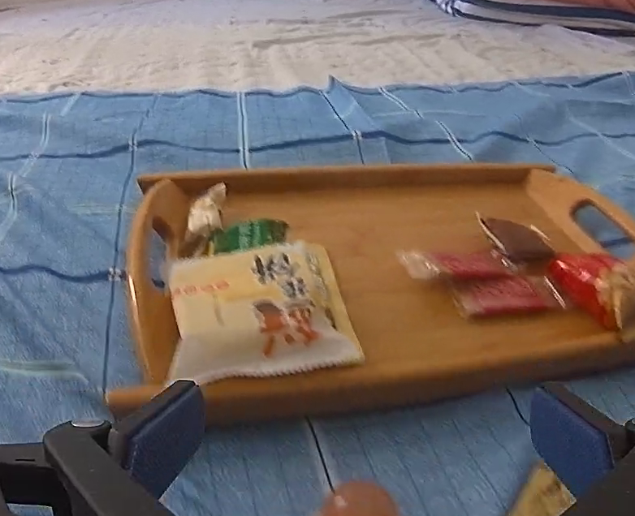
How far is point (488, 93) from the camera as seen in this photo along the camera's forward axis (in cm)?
79.4

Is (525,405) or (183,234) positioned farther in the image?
(183,234)

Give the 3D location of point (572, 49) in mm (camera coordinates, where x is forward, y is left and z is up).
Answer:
(1092, -505, 421)

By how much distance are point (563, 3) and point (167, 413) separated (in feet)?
4.61

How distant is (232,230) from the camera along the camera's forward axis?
1.284 feet

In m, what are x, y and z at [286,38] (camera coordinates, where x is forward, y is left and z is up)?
(1.003, 0.059, 0.378)

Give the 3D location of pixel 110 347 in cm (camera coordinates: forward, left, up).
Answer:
(33.1, 11.9, -5.1)

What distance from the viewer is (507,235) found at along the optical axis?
41.5 centimetres

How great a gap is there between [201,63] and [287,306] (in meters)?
0.66

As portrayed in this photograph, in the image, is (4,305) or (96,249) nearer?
(4,305)

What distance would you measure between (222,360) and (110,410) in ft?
0.21

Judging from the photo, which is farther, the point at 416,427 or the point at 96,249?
the point at 96,249

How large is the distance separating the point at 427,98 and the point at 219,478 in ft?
1.96

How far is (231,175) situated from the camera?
481 millimetres

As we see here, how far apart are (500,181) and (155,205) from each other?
0.993 ft

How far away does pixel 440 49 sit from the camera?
101.9cm

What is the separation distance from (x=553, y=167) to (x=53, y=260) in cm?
43.3

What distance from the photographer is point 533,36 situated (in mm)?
1160

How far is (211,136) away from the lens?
582mm

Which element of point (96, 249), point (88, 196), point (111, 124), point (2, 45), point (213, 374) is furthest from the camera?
point (2, 45)

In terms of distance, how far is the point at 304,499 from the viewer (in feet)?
0.84

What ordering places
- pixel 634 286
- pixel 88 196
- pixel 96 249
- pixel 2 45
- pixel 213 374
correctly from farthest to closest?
1. pixel 2 45
2. pixel 88 196
3. pixel 96 249
4. pixel 634 286
5. pixel 213 374

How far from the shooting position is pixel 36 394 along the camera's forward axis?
0.957 ft
